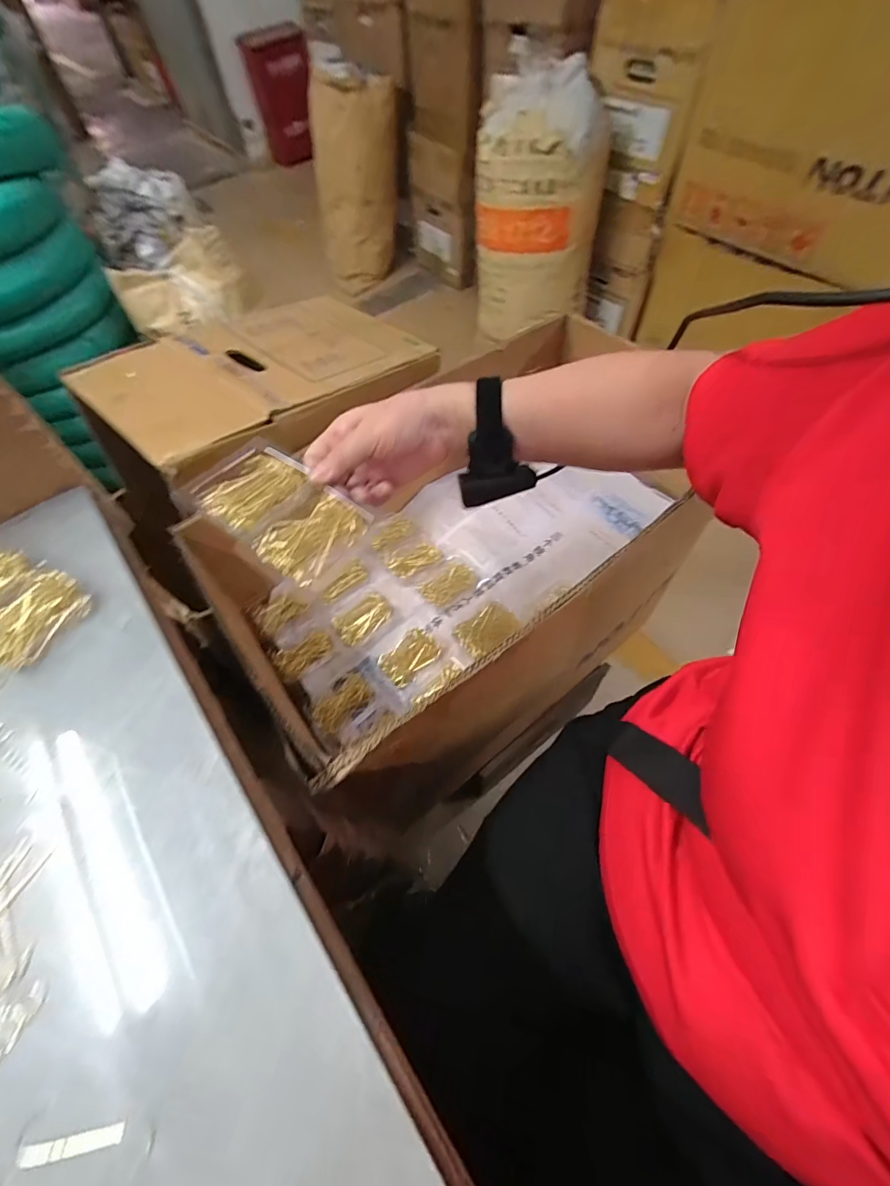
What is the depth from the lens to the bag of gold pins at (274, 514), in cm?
35.9
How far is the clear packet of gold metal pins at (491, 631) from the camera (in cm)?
56.6
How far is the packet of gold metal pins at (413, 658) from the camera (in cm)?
56.4
